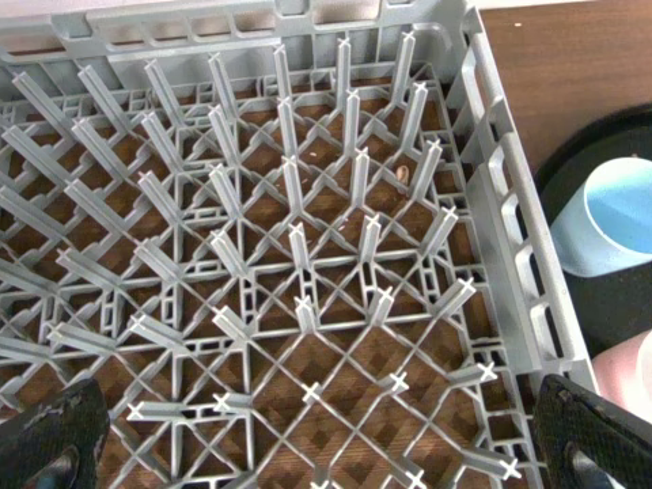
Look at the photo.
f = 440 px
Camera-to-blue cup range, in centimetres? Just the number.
35
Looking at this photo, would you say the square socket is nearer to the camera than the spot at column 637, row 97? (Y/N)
not in this picture
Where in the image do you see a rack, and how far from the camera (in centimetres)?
column 296, row 204, 38 centimeters
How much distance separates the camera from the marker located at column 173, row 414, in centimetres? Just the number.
not found
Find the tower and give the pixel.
not in view
